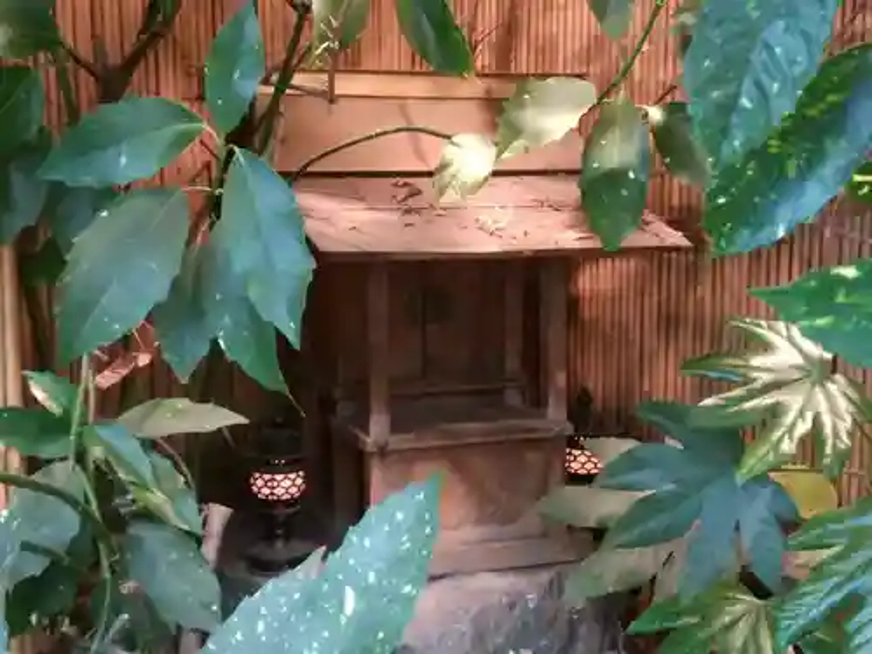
Exceeds 0.2 m in width: the green leaf at (267, 241)? Reply YES or NO.
Answer: NO.
In person, which is bigger, the shrine roof at (456, 220) or the orange glass lantern at (276, 497)?
Answer: The shrine roof.
Give the true size of the wooden beam at (379, 353) along its longest axis.
Answer: 0.21 m.
What's the biggest dimension of the green leaf at (267, 241)?
Answer: 0.18 m.
How wide is the wooden shrine at (440, 311) from the gripper's point of view?
Answer: 0.47 m.
